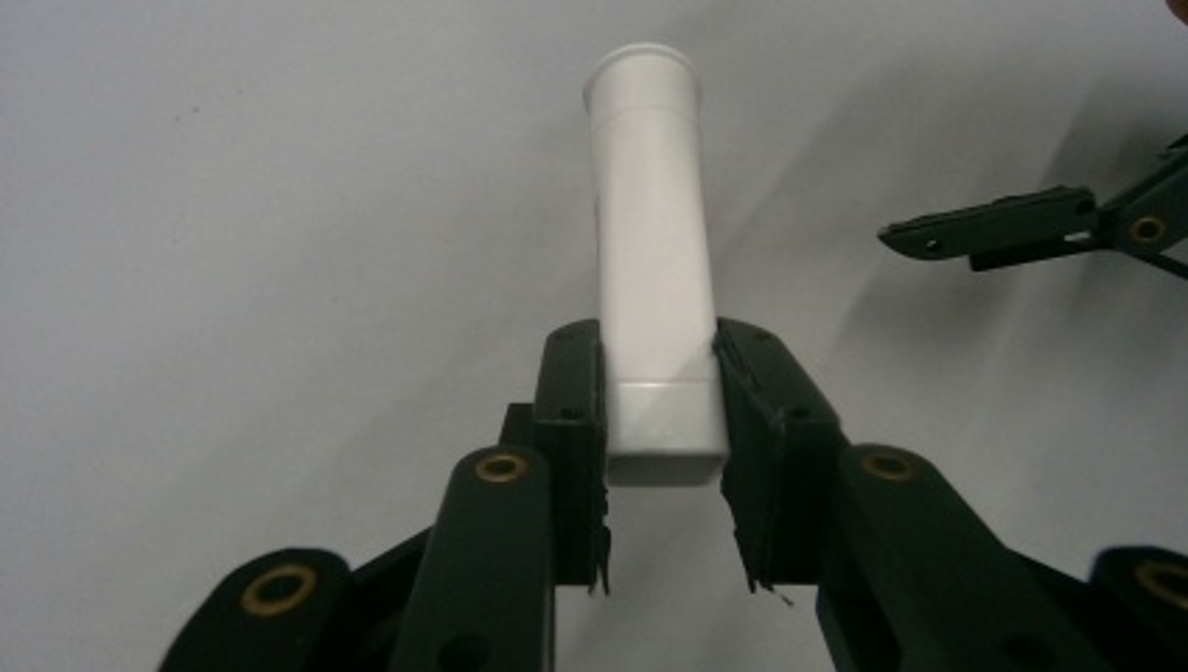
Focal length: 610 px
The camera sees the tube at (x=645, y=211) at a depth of 0.095 m.
